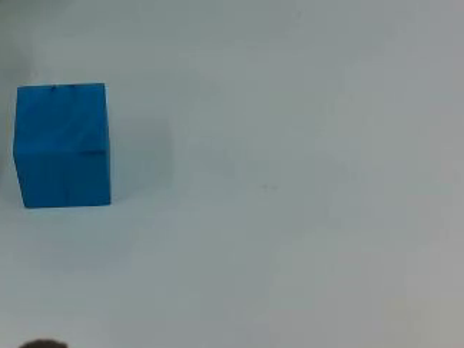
[request] How far away from the viewer does the blue cube sit? Use millimeters. Leave out the unit.
[reply] 462
[request] The blue cube width? Use millimeters. Leave out the unit.
[reply] 49
